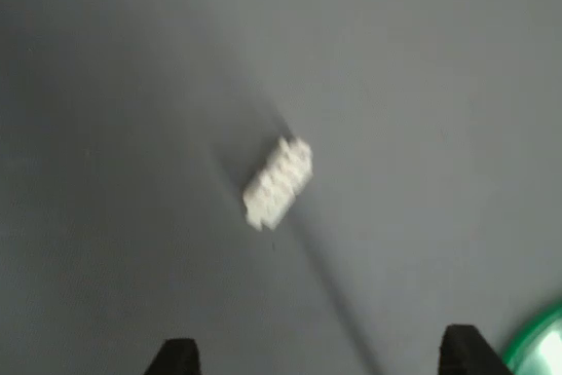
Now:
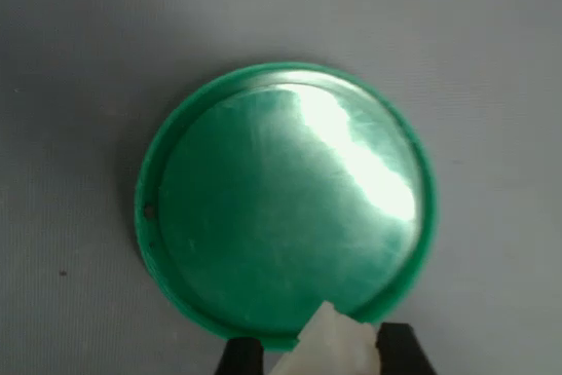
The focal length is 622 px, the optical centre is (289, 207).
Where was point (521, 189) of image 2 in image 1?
out of view
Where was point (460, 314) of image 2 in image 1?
out of view
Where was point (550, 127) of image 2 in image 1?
out of view
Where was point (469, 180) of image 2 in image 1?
out of view
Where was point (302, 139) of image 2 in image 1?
out of view
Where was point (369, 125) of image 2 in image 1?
out of view
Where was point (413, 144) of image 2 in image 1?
out of view
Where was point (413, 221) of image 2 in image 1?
out of view
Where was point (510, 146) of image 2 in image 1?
out of view
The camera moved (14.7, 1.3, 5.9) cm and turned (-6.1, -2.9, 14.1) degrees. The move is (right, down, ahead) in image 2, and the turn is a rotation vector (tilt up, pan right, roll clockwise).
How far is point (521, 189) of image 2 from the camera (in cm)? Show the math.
Match in image 1: out of view, so can't triangulate
Depth ≈ 19.8 cm
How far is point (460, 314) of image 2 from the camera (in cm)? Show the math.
Match in image 1: out of view, so can't triangulate
Depth ≈ 20.8 cm
